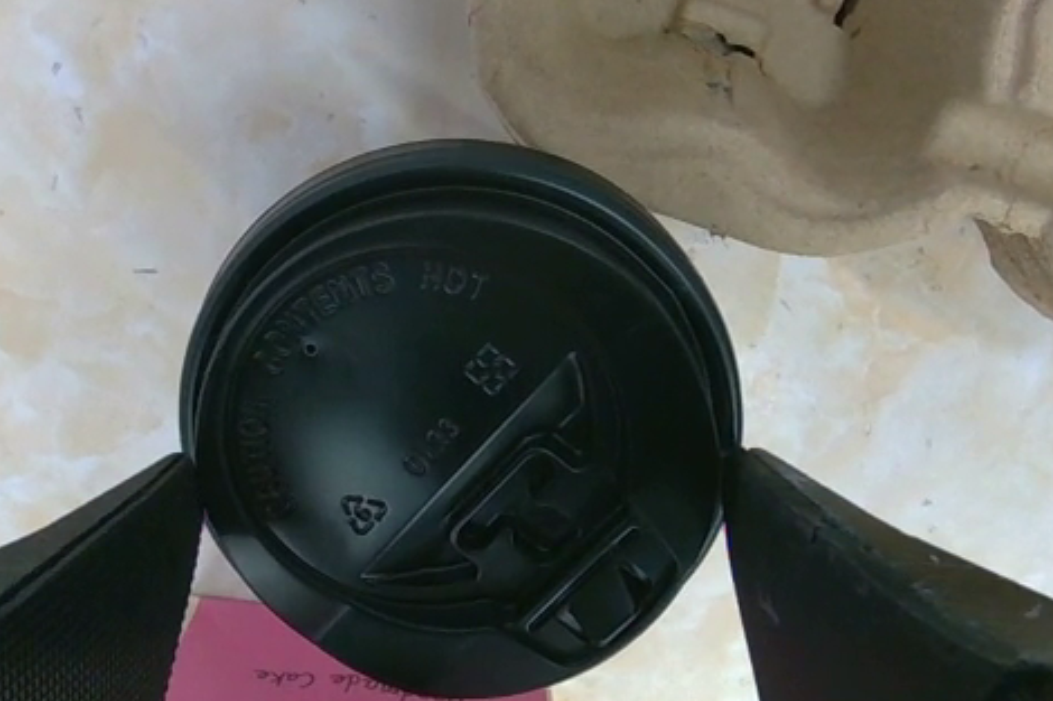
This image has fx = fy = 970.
### The round black lid width?
about 8.6 centimetres

